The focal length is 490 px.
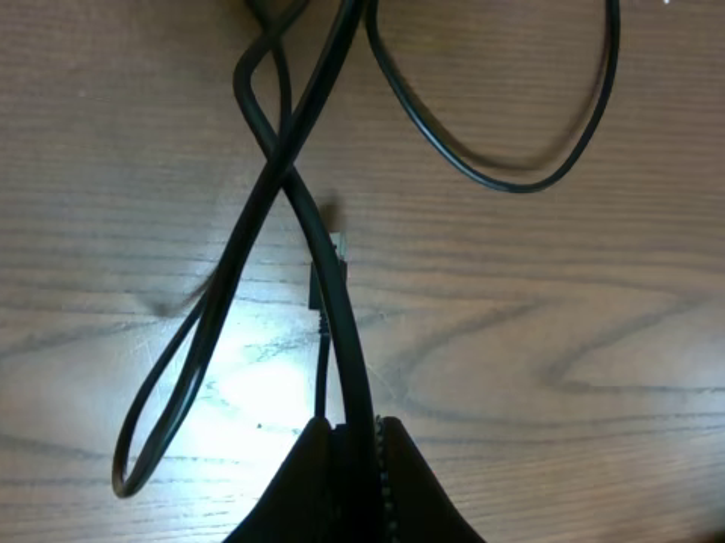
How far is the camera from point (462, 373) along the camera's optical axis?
0.270 meters

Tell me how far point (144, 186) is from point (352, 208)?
0.300 ft

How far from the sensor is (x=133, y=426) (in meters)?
0.234

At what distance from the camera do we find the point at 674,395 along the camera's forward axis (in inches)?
12.31

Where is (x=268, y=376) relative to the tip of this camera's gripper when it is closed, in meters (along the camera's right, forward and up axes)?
(-0.045, 0.149, -0.019)

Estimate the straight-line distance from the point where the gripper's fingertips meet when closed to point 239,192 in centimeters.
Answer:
14.9

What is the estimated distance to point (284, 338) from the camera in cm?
24.1

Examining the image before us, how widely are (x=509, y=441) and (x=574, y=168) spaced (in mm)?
160

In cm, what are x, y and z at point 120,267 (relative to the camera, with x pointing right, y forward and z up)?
(-10.7, 21.3, 0.2)

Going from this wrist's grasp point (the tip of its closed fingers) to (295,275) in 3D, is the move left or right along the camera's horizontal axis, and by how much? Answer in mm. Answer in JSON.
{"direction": "left", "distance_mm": 30}

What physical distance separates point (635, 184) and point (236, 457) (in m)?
0.255

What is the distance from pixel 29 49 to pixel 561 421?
323 mm

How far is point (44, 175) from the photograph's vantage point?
19.7 cm

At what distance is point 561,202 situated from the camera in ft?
0.837

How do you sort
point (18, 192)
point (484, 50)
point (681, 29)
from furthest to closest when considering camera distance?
1. point (681, 29)
2. point (484, 50)
3. point (18, 192)

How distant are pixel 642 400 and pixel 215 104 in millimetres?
299

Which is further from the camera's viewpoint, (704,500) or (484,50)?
(704,500)

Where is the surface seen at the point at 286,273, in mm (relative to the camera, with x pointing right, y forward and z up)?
(-36, 231, -1)

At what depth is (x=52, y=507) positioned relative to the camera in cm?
23.7

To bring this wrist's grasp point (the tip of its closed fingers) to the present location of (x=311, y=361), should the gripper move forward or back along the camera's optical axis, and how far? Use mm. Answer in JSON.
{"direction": "forward", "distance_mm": 152}

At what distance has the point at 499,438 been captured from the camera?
0.948 feet

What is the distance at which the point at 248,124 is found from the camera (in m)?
0.206

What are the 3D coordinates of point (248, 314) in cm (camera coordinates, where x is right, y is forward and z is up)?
(-5.4, 23.3, -2.0)

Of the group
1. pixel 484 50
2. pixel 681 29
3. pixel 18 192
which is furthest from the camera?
pixel 681 29

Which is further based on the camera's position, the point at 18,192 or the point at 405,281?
the point at 405,281

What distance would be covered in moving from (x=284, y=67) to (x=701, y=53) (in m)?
0.212
